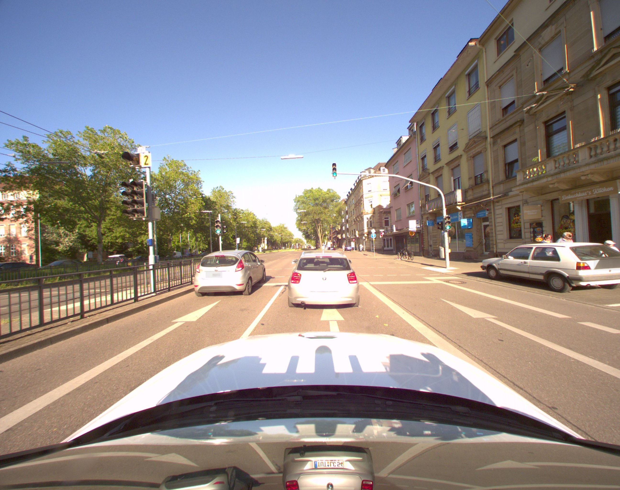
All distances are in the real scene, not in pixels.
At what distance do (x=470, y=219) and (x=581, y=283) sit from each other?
438 inches

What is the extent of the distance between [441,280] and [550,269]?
3354 millimetres

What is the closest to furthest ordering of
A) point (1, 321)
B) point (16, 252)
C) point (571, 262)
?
point (1, 321) → point (571, 262) → point (16, 252)

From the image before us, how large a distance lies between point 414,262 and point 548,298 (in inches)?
476

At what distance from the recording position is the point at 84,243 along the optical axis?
47156 millimetres

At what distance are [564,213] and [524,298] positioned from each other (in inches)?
348

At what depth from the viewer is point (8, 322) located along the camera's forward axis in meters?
4.83

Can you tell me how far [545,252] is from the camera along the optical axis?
870cm

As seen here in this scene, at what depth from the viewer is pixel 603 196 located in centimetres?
933

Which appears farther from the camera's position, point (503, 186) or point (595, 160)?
point (503, 186)

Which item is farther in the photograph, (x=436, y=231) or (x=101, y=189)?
(x=101, y=189)

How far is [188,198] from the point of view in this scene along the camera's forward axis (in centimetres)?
4231

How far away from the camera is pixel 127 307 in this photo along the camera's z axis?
551cm

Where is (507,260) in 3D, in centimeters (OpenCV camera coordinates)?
(720, 63, 863)

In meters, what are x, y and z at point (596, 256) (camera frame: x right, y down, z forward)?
(7.81, 0.35, 6.41)

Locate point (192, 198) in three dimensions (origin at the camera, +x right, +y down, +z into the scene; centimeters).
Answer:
(-2404, -879, 4575)

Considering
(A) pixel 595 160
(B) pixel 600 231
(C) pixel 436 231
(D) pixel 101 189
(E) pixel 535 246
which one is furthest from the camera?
(D) pixel 101 189

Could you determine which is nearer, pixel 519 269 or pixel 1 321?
pixel 1 321

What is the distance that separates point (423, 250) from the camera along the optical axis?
78.4 feet

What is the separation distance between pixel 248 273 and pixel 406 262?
14.5 metres

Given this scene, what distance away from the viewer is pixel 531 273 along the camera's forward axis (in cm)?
772

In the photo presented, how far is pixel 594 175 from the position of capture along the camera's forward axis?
28.8 feet

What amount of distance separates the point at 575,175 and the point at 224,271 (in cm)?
1415
